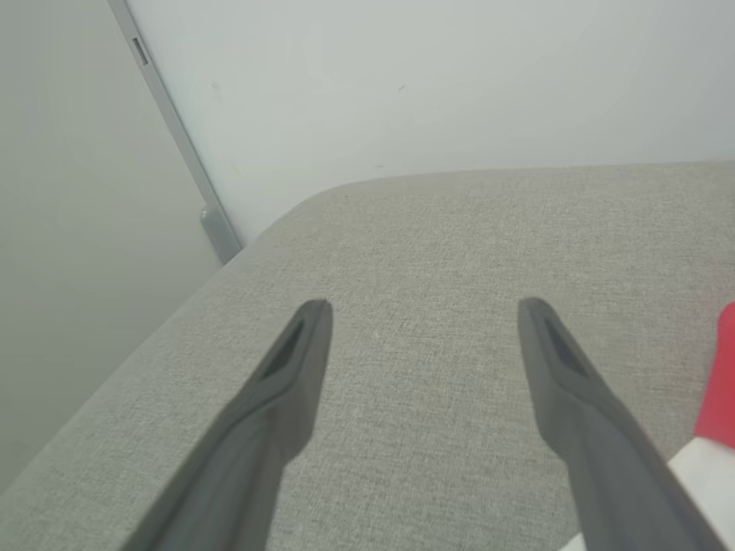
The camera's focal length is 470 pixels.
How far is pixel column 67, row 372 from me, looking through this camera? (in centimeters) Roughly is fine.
roughly 69 centimeters
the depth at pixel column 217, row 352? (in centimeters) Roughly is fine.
roughly 32 centimeters
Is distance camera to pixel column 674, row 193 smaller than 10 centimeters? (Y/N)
N
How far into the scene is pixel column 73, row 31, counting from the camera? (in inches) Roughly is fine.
roughly 26 inches
